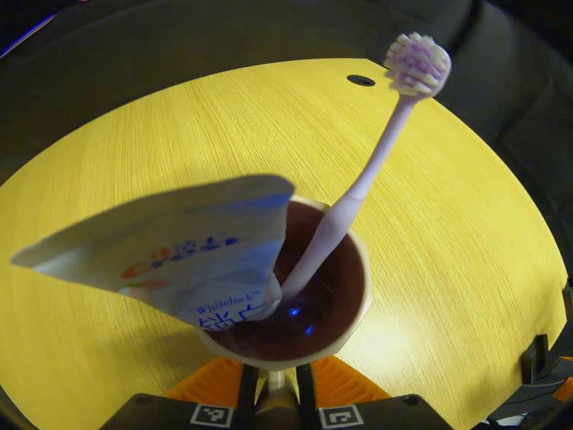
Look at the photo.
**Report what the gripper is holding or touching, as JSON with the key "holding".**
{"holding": "cup"}

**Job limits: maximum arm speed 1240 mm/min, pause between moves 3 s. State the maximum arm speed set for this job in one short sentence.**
The maximum arm speed is 1240 mm/min.

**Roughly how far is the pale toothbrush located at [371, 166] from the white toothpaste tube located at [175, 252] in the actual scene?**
7.1 cm

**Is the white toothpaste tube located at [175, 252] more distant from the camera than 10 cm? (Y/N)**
N

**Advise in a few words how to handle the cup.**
Keep it upright and move slowly.

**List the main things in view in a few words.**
toothbrush, toothpaste tube, cup, table, gripper

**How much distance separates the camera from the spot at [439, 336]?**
17.0 cm

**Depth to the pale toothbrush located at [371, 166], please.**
8.2 cm

